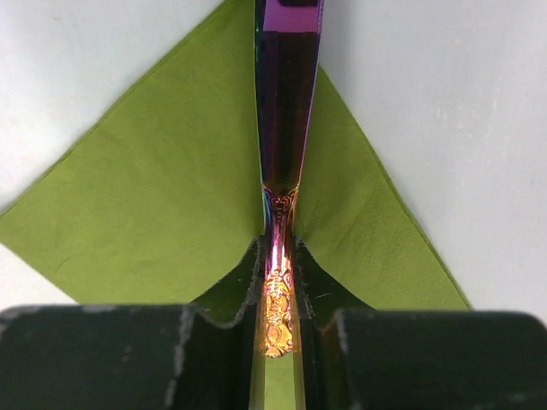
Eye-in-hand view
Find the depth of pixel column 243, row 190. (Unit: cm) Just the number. 14.6
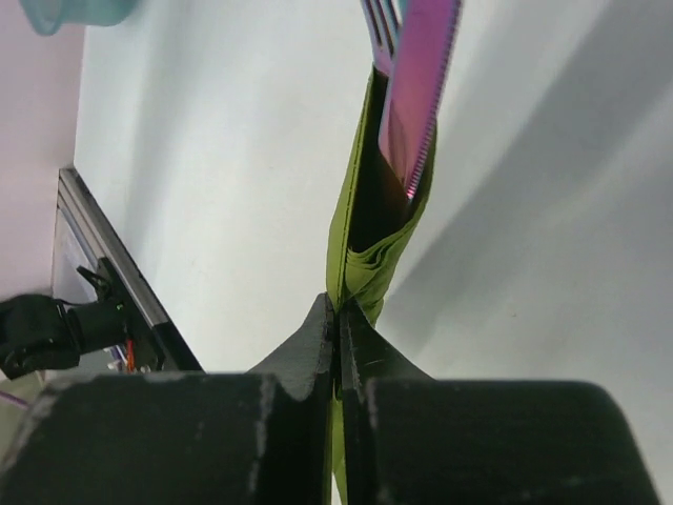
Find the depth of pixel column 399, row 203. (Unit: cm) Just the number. 11.5
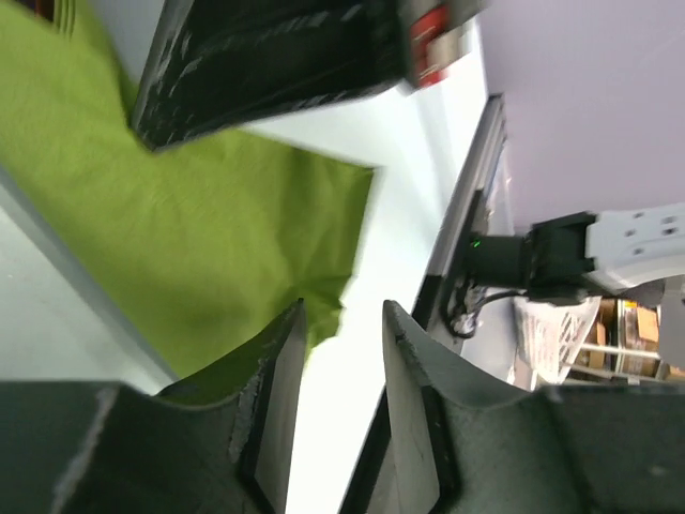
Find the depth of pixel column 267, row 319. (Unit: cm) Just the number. 19.7
